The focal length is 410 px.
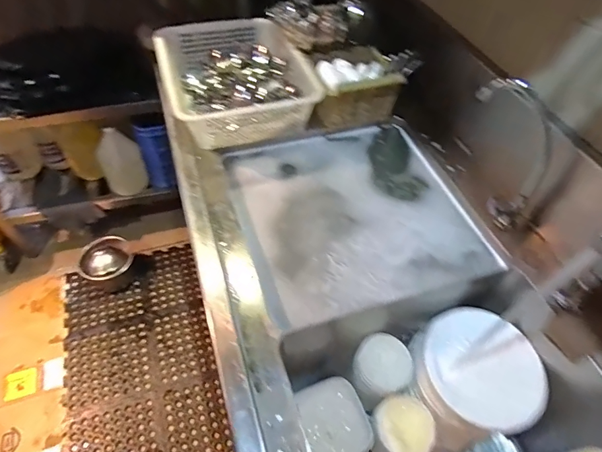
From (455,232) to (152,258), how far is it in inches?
51.08

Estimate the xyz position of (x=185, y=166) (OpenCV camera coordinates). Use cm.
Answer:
(-24.8, -12.7, 87.6)

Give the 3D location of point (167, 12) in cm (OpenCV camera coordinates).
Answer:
(-53.0, -84.8, 161.9)

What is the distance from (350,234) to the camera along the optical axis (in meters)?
0.900

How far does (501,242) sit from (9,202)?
1.828 metres

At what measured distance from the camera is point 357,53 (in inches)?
43.27

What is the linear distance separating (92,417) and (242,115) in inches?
44.07

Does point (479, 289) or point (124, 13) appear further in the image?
point (124, 13)

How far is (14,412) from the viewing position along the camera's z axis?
135.6cm

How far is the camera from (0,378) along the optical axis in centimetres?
142.0

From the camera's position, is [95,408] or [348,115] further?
[95,408]

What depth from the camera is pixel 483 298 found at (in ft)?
2.805

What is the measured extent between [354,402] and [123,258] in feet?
3.767

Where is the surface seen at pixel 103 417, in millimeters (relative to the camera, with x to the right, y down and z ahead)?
(-655, 637, 1351)

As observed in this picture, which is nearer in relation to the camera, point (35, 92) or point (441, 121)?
point (441, 121)

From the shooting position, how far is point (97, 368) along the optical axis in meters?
1.452

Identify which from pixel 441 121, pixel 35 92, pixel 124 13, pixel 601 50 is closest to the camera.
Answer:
pixel 601 50

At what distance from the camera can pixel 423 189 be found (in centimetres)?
99.2

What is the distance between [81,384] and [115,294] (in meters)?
0.361

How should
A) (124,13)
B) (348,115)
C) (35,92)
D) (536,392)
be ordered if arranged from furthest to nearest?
(124,13) → (35,92) → (348,115) → (536,392)

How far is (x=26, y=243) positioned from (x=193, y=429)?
109.3 cm

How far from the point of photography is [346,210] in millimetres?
943

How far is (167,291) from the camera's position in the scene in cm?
166.1
